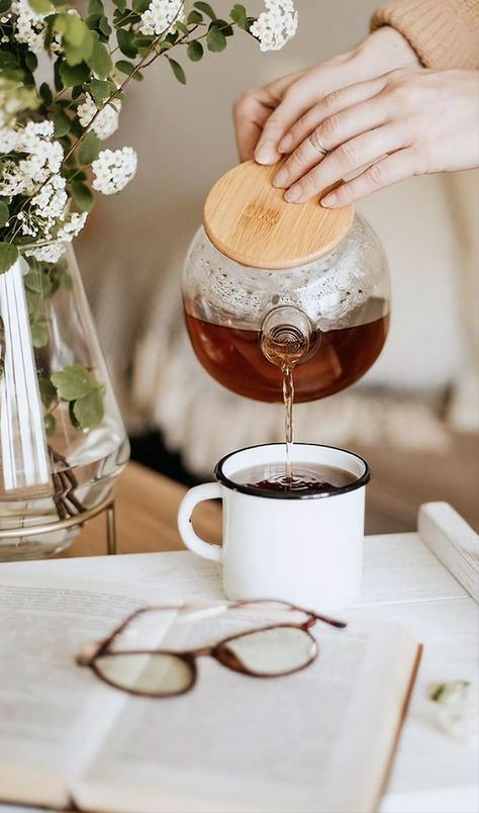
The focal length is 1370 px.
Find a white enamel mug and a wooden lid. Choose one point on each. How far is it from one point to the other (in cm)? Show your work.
White enamel mug: pixel (285, 530), depth ≈ 76.6 cm
Wooden lid: pixel (270, 221), depth ≈ 83.9 cm
Difference across the image ≈ 18.2 cm
Depth difference = 83.9 - 76.6 = 7.3 cm
Straight-line distance = sqrt(difference across the image^2 + depth difference^2) = sqrt(18.2^2 + 7.3^2) = 19.6 cm
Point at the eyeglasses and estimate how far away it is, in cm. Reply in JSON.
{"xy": [226, 652], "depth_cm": 69.9}
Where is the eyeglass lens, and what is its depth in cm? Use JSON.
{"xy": [146, 671], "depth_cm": 68.0}
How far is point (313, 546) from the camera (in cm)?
77.0
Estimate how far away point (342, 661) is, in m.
0.697
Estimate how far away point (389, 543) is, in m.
0.915
